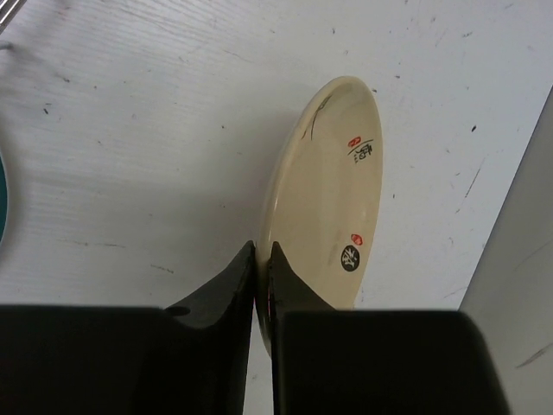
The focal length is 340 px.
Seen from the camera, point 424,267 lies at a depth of 33 cm.
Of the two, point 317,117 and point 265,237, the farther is point 317,117.
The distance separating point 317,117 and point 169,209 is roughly 11 cm.
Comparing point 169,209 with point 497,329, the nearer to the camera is point 169,209.
